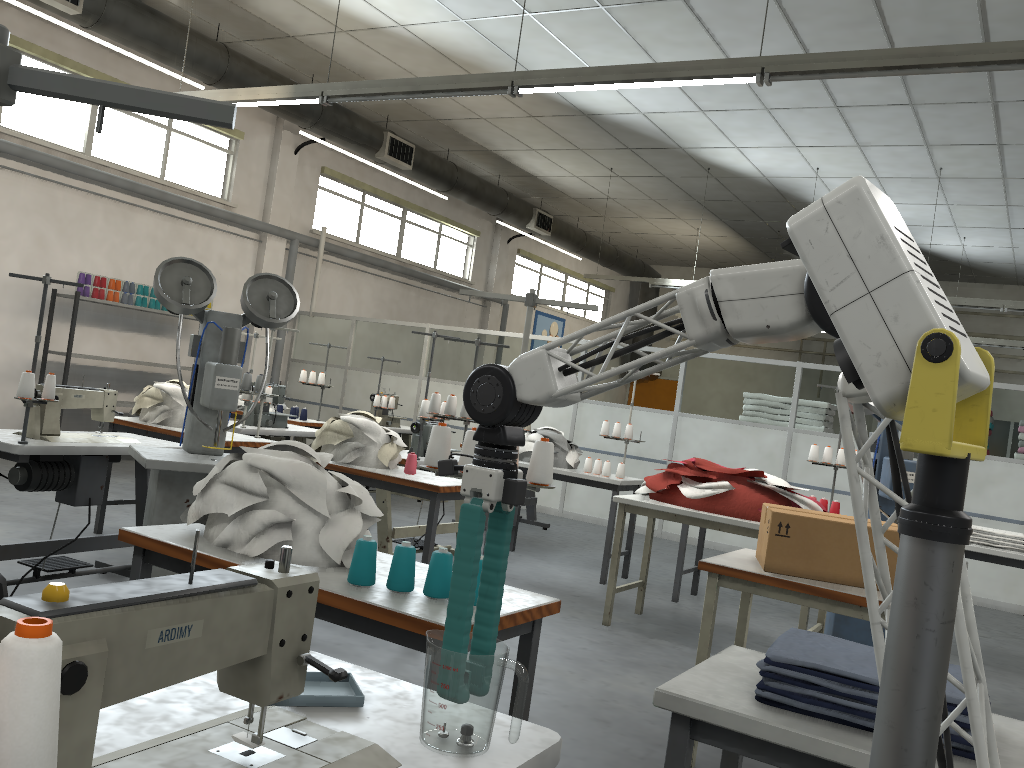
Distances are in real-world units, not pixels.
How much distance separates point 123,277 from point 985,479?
8849mm

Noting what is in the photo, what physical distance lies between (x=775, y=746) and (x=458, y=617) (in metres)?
0.73

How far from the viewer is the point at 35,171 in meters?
9.12

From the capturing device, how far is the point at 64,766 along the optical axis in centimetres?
86.4

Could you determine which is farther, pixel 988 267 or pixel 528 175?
pixel 988 267

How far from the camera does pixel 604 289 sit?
67.992 feet

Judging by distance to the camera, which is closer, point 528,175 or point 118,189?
point 118,189

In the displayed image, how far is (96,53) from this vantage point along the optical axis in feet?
31.26

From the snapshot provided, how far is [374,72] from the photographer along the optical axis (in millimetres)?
10987

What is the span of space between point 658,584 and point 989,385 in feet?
20.85

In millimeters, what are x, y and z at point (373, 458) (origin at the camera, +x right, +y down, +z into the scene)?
(-753, 405, 5046)

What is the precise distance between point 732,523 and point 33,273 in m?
7.50

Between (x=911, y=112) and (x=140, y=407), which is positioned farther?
(x=911, y=112)

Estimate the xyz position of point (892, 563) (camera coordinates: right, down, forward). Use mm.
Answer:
(1338, 631, 3263)

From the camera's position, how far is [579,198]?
1615.1cm

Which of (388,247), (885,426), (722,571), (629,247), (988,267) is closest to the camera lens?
(885,426)

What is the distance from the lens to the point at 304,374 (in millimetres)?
8600

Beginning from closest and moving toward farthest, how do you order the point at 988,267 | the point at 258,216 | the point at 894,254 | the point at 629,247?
the point at 894,254
the point at 258,216
the point at 988,267
the point at 629,247

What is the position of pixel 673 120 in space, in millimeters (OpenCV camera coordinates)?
(1948, -3179, 11197)

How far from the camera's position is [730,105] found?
10386 mm

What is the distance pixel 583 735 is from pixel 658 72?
3.47 metres

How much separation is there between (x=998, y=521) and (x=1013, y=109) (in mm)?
4222

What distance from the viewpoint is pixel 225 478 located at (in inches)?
96.71
